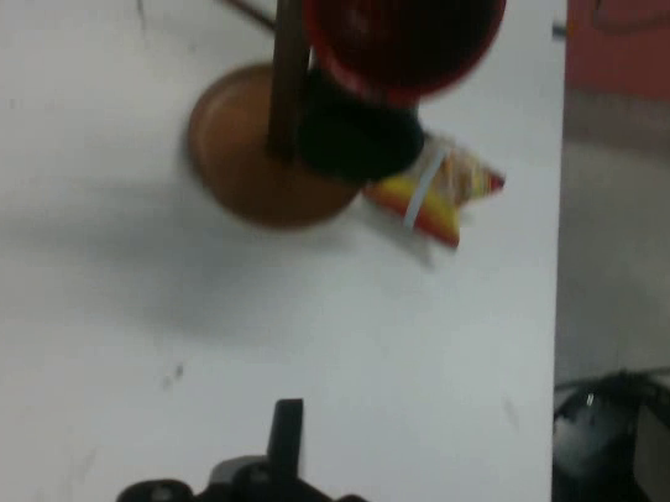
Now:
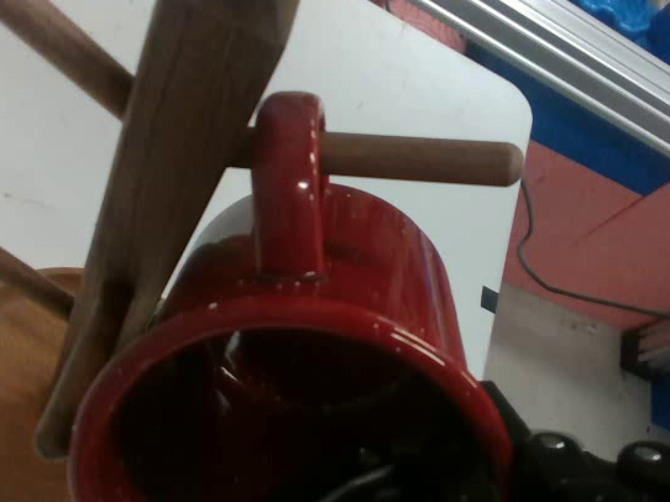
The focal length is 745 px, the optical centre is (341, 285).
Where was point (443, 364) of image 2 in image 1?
out of view
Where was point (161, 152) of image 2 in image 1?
out of view
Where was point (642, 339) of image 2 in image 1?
out of view
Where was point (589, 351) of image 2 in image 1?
out of view
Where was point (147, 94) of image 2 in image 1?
out of view
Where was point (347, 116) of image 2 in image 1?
out of view
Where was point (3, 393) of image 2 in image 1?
[239, 146]
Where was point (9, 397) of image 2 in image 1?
[243, 148]
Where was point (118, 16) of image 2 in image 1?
out of view
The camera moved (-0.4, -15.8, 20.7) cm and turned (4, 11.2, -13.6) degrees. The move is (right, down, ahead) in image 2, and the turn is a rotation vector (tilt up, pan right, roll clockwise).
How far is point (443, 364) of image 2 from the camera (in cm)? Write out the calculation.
Same point in image 1: out of view, so can't triangulate
Estimated depth ≈ 13.2 cm
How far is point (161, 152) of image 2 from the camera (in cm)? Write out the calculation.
Same point in image 1: out of view, so can't triangulate
Estimated depth ≈ 15.9 cm
